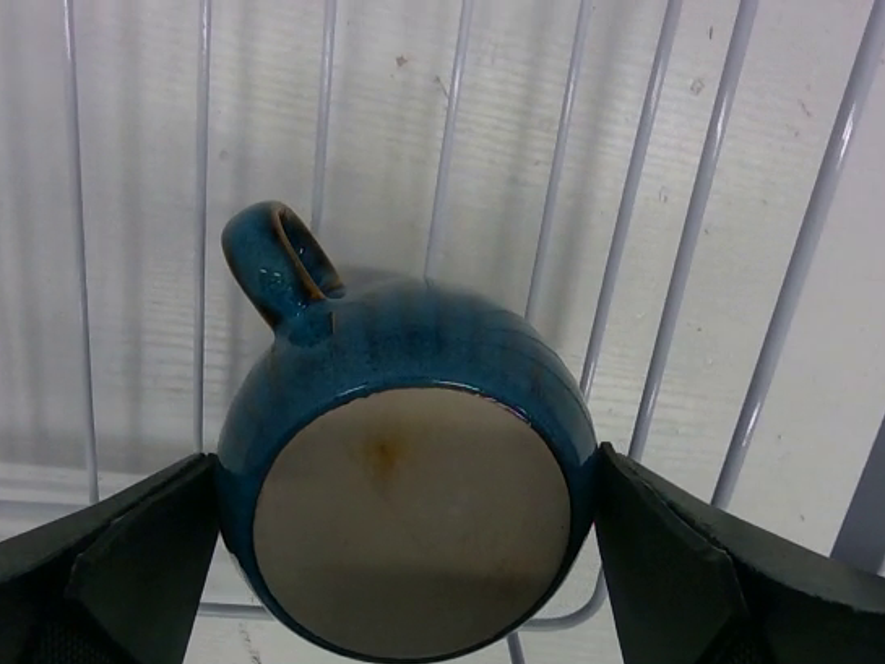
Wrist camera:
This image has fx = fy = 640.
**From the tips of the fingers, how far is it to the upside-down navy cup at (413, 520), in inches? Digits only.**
1.1

